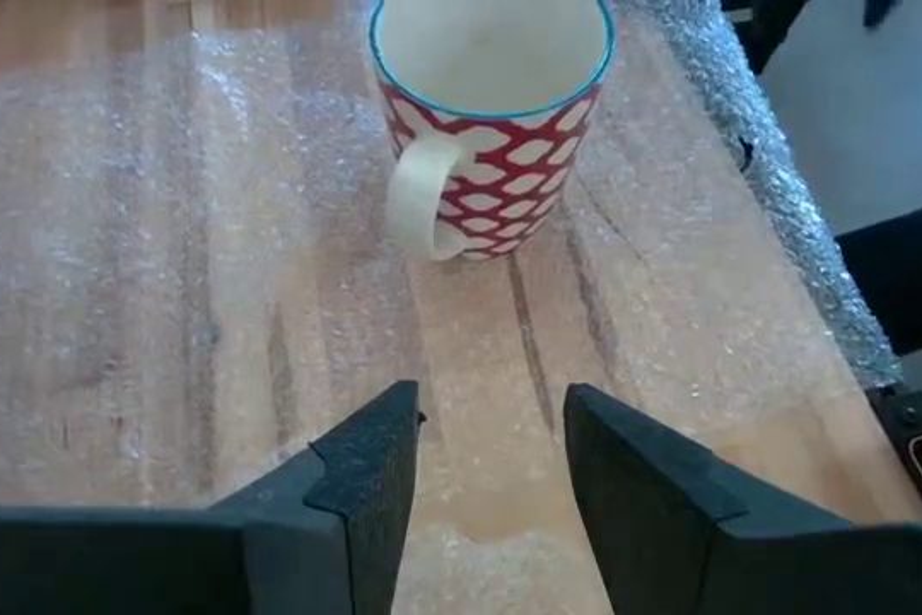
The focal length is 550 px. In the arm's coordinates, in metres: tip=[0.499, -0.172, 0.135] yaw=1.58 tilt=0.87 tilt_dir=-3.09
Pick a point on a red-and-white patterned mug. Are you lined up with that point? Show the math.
Red-and-white patterned mug: pixel (489, 118)
Going straight down, the gripper lands at: (488, 519)
Offset right in the picture ≈ 0.004 m
Offset up in the picture ≈ 0.104 m
Picture right, in the arm's axes = (cos(yaw), sin(yaw)) = (cos(1.58), sin(1.58)) = (-0.009, 1.000)
Picture up, in the arm's axes = (-sin(yaw), cos(yaw)) = (-1.000, -0.009)
Move = offset right * picture right + offset up * picture up = 0.004 * (-0.009, 1.000) + 0.104 * (-1.000, -0.009) = (-0.104, 0.003) m
Target = tip + move = (0.499, -0.172) + (-0.104, 0.003) = (0.395, -0.169) m
Length of the move = sqrt((-0.104)^2 + 0.003^2) = 0.104 m
Lined up (within 0.02 m)? 0.104 >= 0.02, so no
